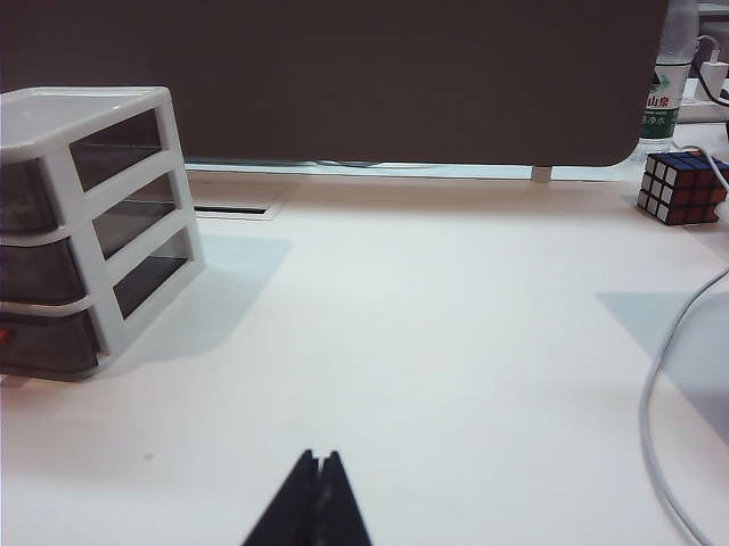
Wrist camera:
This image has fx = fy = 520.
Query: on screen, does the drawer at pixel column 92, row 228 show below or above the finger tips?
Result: above
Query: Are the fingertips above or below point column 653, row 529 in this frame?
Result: above
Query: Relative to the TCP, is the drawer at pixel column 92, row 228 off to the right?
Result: no
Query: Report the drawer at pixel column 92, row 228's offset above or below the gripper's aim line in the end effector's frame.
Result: 6.6cm down
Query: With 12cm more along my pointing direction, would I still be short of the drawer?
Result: yes
